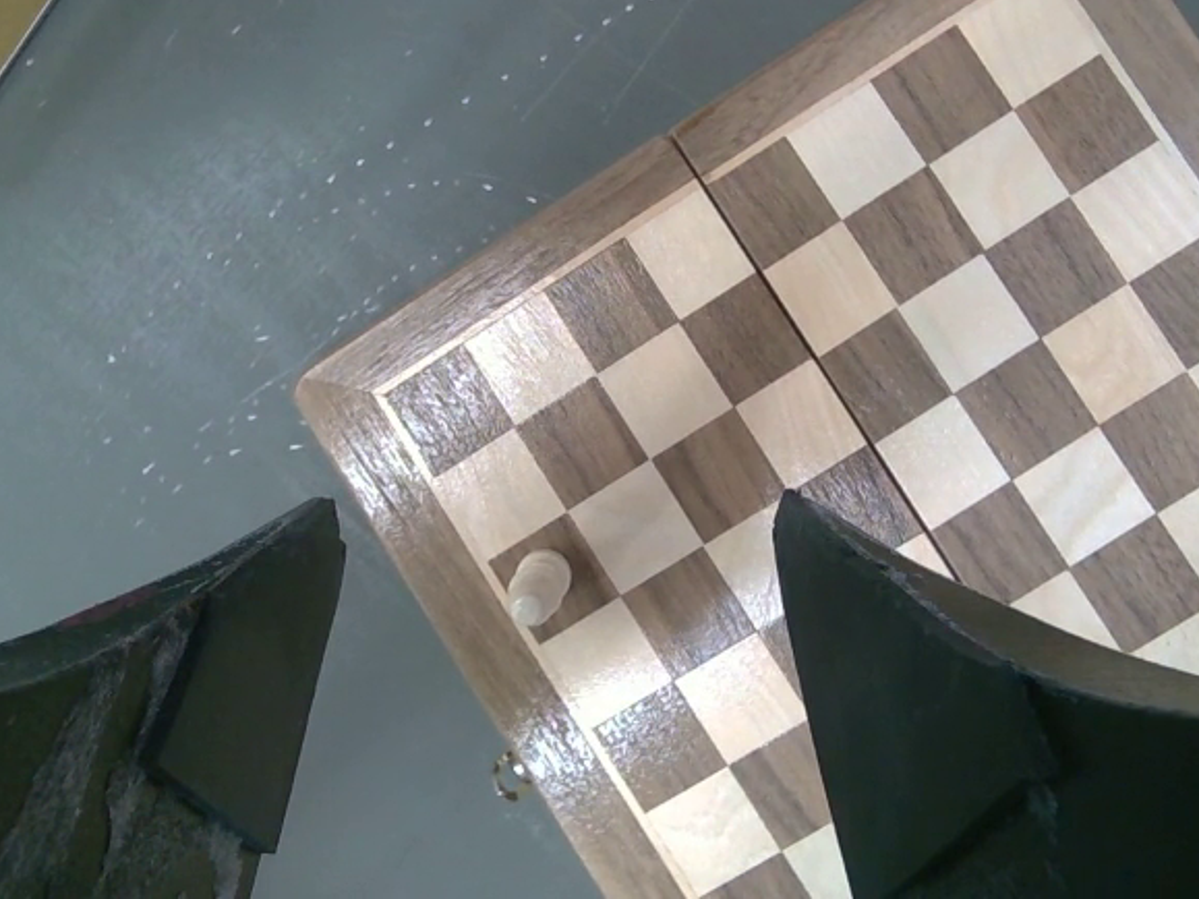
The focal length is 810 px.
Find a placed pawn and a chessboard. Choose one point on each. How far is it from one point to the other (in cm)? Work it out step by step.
Placed pawn: pixel (541, 583), depth ≈ 22.3 cm
Chessboard: pixel (918, 286), depth ≈ 24.0 cm
Gap across the image ≈ 13.9 cm
Depth gap = 24.0 - 22.3 = 1.7 cm
Distance = sqrt(gap across the image^2 + depth gap^2) = sqrt(13.9^2 + 1.7^2) = 14.0 cm
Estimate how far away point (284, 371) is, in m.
0.284
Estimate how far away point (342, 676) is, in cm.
28.2
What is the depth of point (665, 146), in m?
0.246
